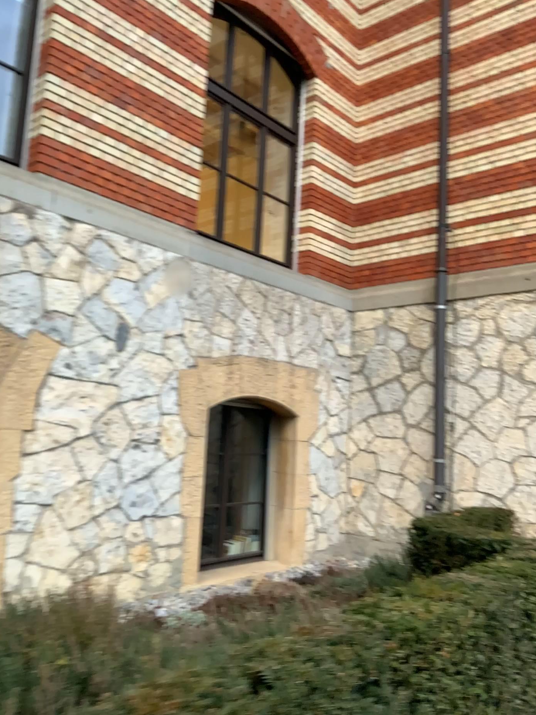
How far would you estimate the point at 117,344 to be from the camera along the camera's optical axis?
4875 millimetres

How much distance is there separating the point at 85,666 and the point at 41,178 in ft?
11.1

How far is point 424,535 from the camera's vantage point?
13.2ft

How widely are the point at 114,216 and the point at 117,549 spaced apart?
2612 mm

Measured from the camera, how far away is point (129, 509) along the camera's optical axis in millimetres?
4900

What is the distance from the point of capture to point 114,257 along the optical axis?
16.1 feet

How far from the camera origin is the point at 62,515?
445cm

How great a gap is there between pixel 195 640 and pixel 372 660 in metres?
1.59

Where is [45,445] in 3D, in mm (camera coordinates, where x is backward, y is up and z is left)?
(-4380, -621, 1572)

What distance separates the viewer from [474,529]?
3.95 meters

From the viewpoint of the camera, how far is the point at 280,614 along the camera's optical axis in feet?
11.1

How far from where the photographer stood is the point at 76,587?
14.7 ft

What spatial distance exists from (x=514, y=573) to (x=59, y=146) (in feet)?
13.7

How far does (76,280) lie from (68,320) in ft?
1.05

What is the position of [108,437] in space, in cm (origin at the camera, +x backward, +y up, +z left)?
(-479, -61, 123)

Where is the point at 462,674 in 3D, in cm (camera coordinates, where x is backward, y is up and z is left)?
(-218, -110, -68)

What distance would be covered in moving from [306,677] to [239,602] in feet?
8.28

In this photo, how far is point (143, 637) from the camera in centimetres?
302
